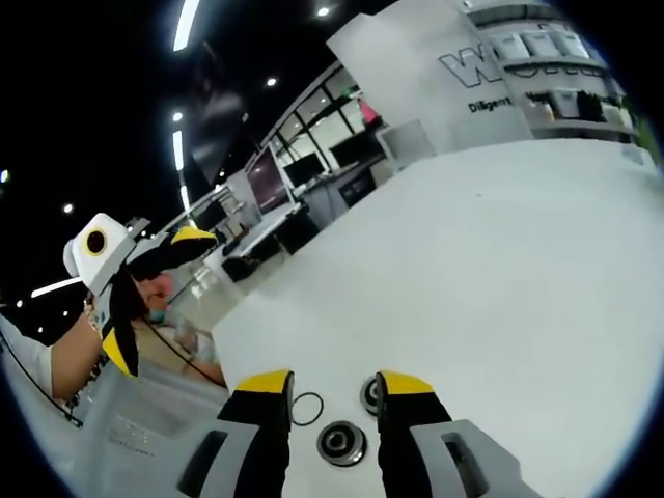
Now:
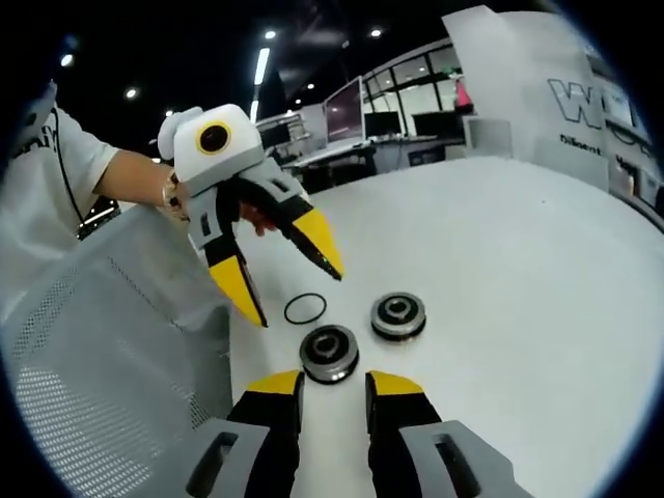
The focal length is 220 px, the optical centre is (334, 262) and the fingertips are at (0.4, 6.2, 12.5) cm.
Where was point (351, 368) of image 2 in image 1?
[363, 450]
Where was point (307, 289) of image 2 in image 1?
[301, 390]
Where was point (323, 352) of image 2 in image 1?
[336, 447]
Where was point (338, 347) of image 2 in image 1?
[346, 440]
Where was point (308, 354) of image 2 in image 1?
[326, 452]
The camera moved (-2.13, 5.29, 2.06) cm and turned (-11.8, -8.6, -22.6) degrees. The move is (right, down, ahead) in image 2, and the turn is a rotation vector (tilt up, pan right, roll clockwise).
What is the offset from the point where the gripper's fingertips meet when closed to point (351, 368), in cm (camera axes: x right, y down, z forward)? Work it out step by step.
In image 1: (363, 450)
Lens distortion: too large to triangulate
Depth by eye ≈ 13.6 cm
Right of the camera ≈ 1.1 cm
Down from the camera ≈ 7.1 cm
Offset = (right, down, depth) - fingertips = (1.1, 7.1, 13.6) - (0.4, 6.2, 12.5) = (0.7, 0.9, 1.1) cm
Between the fingers? maybe
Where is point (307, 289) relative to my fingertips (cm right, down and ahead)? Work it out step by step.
In image 1: (301, 390)
Lens distortion: too large to triangulate
Depth by eye ≈ 24.0 cm
Right of the camera = (x - centre x) · depth / focal length = (307 - 334) · 24.0 / 220 = -2.9 cm
Down from the camera = (y - centre y) · depth / focal length = (289 - 262) · 24.0 / 220 = 2.9 cm
Offset = (right, down, depth) - fingertips = (-2.9, 2.9, 24.0) - (0.4, 6.2, 12.5) = (-3.3, -3.3, 11.5) cm
Between the fingers? no
